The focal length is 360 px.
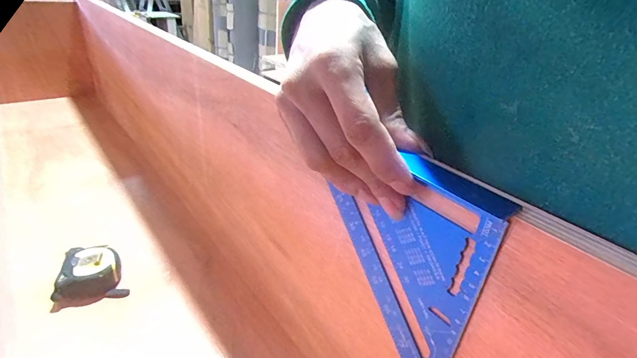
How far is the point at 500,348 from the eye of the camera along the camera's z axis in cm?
20.3

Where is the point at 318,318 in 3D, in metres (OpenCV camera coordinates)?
(0.000, 0.140, 0.360)

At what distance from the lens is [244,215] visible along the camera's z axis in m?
0.446

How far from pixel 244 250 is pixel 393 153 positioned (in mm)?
333

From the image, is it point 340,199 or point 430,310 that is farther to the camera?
point 340,199

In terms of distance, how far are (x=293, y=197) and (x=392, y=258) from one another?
0.121 meters

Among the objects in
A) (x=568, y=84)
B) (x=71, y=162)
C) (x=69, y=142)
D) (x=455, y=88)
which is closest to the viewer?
(x=568, y=84)

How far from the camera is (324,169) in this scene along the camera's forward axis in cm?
23.1

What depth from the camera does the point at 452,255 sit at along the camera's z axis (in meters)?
0.211

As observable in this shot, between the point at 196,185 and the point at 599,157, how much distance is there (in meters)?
0.506

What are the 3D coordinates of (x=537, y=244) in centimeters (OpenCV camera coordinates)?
(10.5, 3.2, 17.2)

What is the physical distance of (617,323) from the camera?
153 millimetres

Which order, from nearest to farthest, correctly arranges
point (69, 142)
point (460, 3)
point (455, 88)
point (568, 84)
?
point (568, 84), point (460, 3), point (455, 88), point (69, 142)

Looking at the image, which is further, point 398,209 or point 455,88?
point 398,209

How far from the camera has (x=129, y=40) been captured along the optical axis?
0.664m

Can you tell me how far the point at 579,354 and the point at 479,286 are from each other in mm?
51

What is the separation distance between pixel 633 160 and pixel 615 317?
0.067 metres

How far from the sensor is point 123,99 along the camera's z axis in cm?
84.4

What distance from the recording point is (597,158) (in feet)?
0.527

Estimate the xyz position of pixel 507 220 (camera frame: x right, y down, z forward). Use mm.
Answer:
(95, 21, 180)

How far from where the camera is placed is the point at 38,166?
0.693 metres

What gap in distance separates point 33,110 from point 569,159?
1.127 metres

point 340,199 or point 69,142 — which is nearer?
point 340,199
